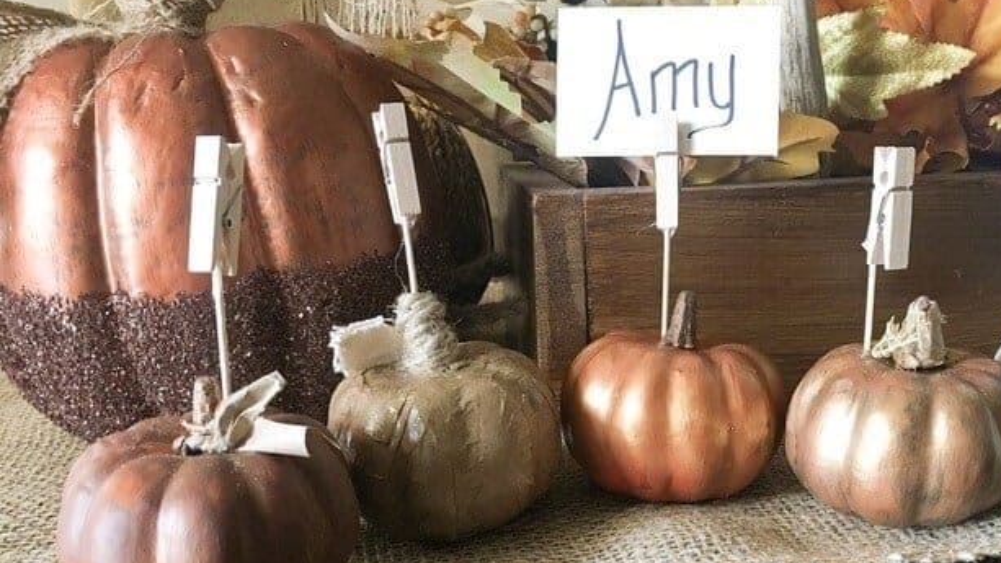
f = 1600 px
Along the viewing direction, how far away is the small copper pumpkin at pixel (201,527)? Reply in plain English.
Seen from the camera, the small copper pumpkin at pixel (201,527) lies at a depth of 42.2cm.
